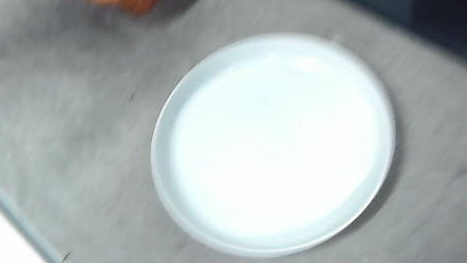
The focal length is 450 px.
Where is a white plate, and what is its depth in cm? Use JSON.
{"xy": [273, 145], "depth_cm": 36.4}
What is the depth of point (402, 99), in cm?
34.8
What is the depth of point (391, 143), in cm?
32.3
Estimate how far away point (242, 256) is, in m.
0.344
